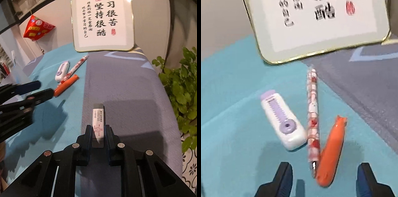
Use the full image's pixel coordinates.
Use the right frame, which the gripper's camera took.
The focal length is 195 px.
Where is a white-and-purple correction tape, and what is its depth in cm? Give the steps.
Location: (283, 120)
Opposite edges: (272, 127), (293, 113)
Span in the image = √((293 − 272)² + (127 − 113)²) = 25 px
Actual span ≈ 2.4 cm
Depth = focal length × actual span ÷ span in the image = 195 × 2.4 ÷ 25 = 18.7 cm
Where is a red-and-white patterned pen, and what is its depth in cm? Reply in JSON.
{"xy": [313, 115], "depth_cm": 18.5}
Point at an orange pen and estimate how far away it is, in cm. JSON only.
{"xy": [331, 156], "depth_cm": 15.5}
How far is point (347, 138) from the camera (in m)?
0.18
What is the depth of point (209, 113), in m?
0.21
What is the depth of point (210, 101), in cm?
22.9
